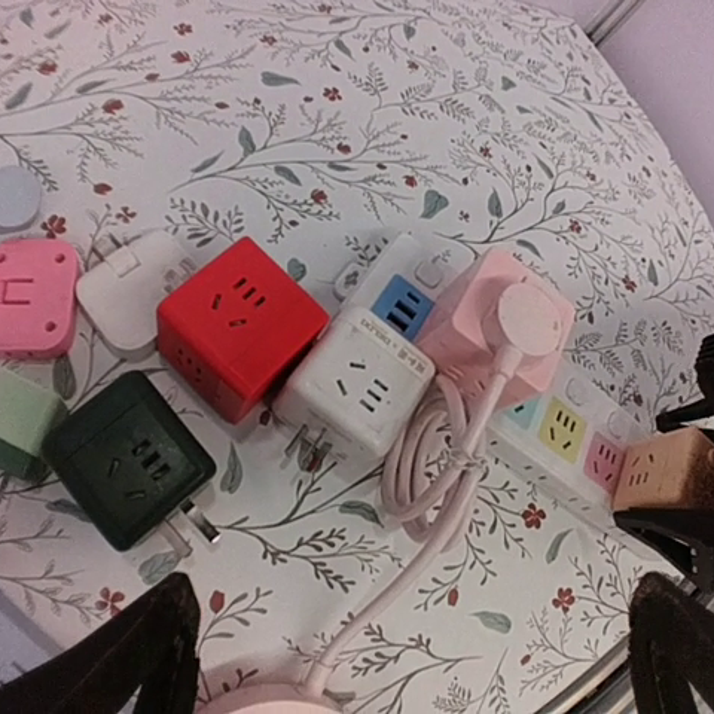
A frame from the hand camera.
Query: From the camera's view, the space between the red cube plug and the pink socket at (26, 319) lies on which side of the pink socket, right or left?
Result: right
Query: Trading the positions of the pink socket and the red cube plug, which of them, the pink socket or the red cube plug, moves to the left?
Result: the red cube plug
